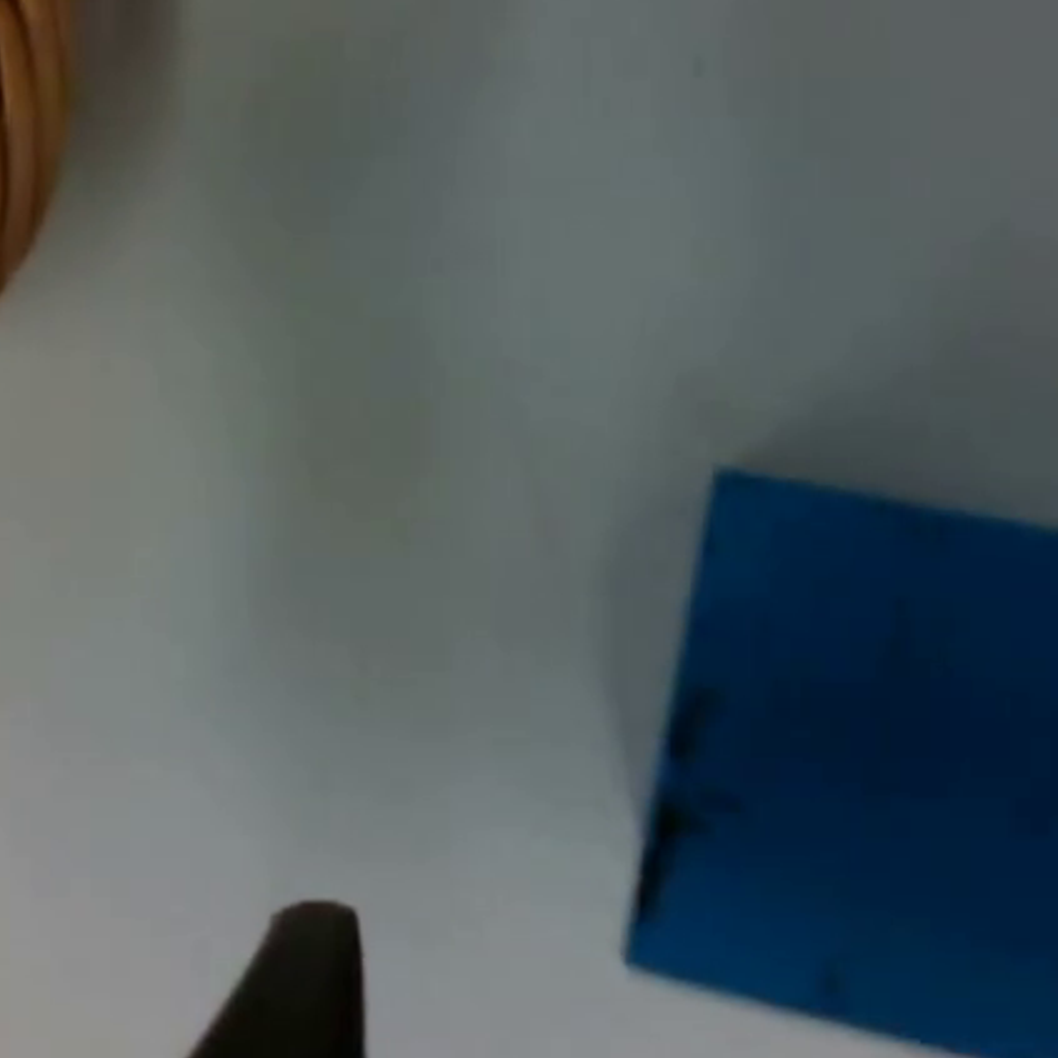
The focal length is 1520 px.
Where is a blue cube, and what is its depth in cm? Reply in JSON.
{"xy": [924, 771], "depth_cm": 14.4}
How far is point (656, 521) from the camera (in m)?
0.197
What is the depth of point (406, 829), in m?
0.205
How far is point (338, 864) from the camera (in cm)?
20.7
